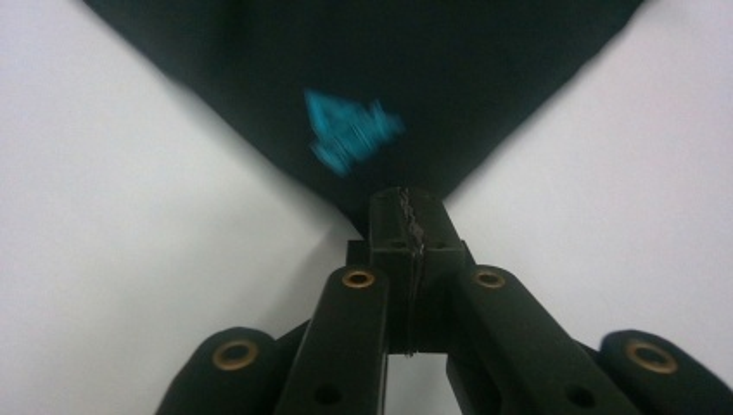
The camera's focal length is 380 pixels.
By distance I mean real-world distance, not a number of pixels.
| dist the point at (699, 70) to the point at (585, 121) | 65 mm |
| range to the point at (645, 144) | 145 mm |
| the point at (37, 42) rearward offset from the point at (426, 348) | 71 mm |
